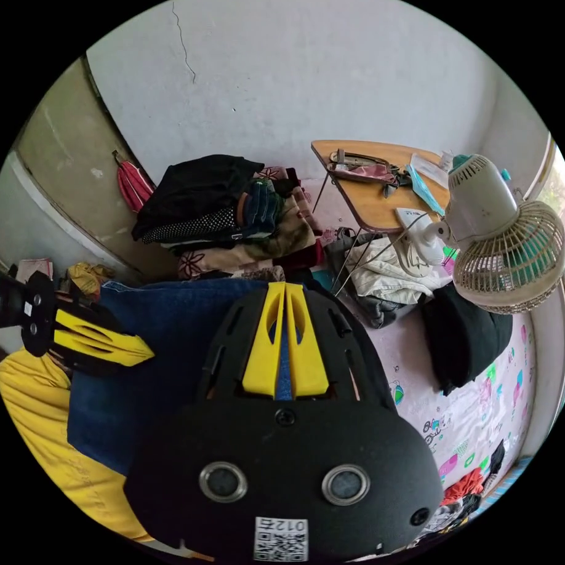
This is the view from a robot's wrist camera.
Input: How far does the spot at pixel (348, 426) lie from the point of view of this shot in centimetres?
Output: Around 4.0cm.
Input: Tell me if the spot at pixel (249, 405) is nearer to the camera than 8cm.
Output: Yes.
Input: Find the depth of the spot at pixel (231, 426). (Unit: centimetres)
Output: Around 4.0cm.
